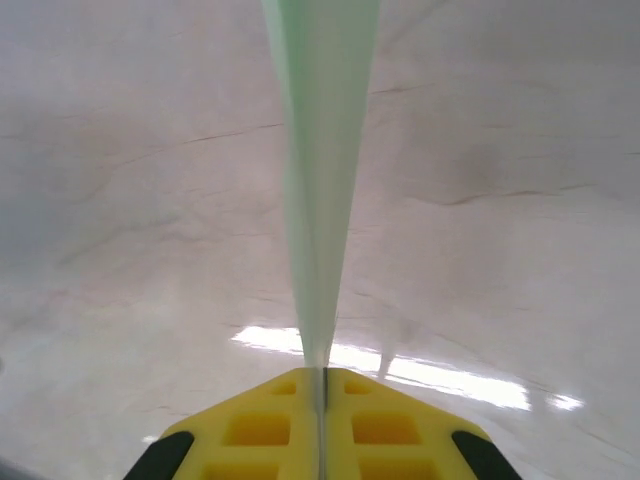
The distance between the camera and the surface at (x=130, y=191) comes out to 22.0 cm.
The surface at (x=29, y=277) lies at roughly 26.0 cm from the camera.
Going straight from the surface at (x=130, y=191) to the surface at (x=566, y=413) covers 23.9 cm.
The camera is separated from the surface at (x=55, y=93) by 22.8 cm.
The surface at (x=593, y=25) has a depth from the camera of 13.9 cm.
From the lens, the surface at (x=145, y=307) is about 23.0 cm away.
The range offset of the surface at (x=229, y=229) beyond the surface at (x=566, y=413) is 4.0 cm.
